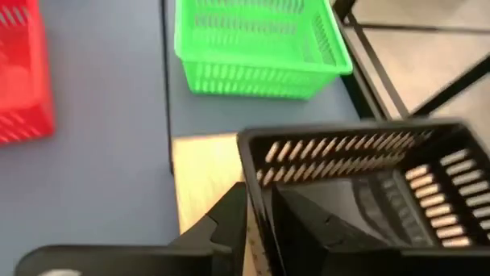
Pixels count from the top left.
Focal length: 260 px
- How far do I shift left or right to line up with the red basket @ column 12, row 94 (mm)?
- It comes to 192 millimetres to the left.
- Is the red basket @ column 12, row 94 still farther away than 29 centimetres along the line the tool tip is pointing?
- No.
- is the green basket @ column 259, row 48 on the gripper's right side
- Yes.
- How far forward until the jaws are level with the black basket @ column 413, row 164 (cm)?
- 6.9 centimetres from the fingertips.
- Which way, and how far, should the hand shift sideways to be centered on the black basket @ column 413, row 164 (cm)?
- My estimate is 11.6 centimetres to the right.
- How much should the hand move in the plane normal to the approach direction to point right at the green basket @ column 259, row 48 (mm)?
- It's 21 millimetres to the right and 57 millimetres up.
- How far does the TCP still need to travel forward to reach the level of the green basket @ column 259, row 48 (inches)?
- It's 8.8 inches.
